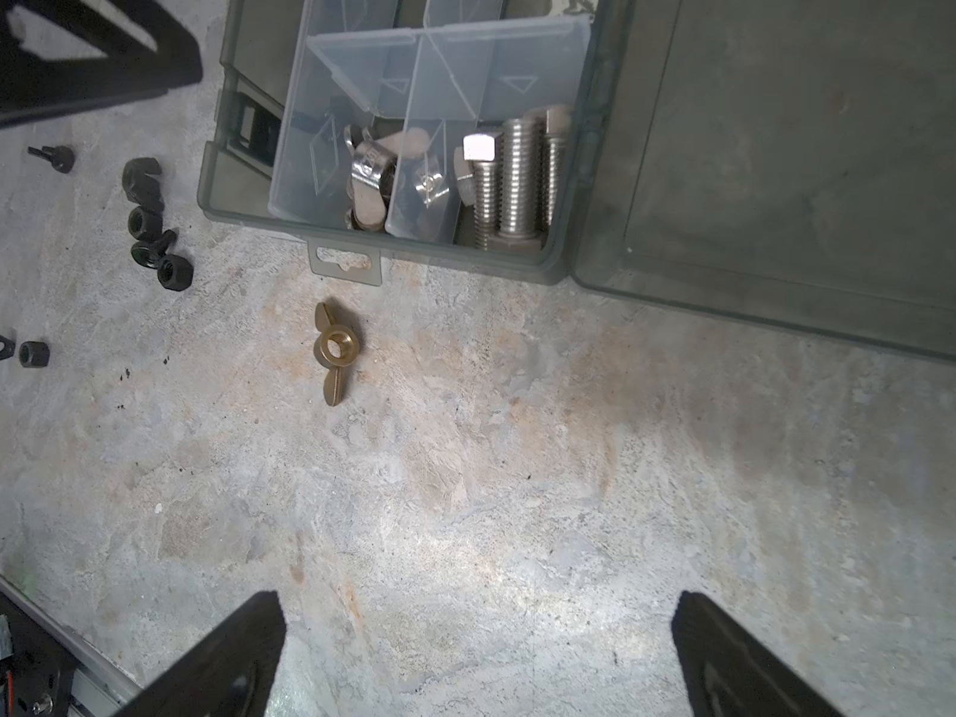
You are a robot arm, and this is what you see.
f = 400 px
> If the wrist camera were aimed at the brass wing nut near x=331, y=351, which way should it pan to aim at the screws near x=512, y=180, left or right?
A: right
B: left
A
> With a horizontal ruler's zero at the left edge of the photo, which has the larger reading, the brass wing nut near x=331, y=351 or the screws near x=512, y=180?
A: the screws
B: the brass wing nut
A
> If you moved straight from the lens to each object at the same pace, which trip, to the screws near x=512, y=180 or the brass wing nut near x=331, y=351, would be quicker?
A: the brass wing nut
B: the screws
B
